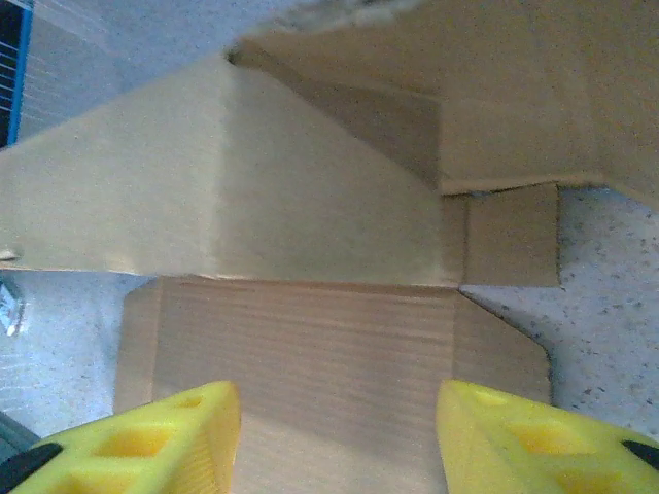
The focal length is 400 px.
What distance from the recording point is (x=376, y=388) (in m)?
0.229

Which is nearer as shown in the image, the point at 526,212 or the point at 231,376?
the point at 526,212

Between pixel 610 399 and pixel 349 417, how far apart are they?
0.432ft

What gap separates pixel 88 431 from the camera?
6.7 cm

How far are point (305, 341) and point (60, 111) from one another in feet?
1.722

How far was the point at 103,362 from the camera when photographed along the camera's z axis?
1.348 feet

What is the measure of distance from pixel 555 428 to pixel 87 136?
0.440 feet

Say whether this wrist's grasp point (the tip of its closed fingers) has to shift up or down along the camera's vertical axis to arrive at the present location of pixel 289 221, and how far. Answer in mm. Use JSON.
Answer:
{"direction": "up", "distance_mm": 41}

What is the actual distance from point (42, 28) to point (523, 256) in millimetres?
781

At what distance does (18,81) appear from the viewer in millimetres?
694

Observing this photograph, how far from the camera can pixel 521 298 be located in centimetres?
19.0

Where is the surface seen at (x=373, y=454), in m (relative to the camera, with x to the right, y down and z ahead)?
(0.024, 0.114, 0.226)

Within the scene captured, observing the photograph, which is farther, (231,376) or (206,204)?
(231,376)

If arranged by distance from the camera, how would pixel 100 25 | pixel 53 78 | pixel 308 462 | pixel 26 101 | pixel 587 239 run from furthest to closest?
1. pixel 26 101
2. pixel 53 78
3. pixel 100 25
4. pixel 308 462
5. pixel 587 239

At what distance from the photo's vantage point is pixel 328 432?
9.59 inches

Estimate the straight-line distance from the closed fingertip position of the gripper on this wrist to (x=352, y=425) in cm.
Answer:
15.8

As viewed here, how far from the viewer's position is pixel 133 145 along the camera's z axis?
0.100 m

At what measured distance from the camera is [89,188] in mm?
115

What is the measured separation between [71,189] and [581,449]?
0.142 meters

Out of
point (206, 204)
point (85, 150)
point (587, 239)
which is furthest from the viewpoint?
point (587, 239)

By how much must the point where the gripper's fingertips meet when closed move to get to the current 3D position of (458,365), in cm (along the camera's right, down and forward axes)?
(6.3, 2.4, 11.1)

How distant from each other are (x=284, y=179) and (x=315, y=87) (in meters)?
0.021

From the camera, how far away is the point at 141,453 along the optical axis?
2.84 inches

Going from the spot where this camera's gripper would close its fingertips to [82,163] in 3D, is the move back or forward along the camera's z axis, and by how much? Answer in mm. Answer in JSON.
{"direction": "forward", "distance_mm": 24}

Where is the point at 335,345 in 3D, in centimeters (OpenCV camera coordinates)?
(0.3, 5.8, 24.7)

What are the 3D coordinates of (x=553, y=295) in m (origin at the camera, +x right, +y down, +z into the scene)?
(0.101, 0.020, 0.183)

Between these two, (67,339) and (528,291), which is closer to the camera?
(528,291)
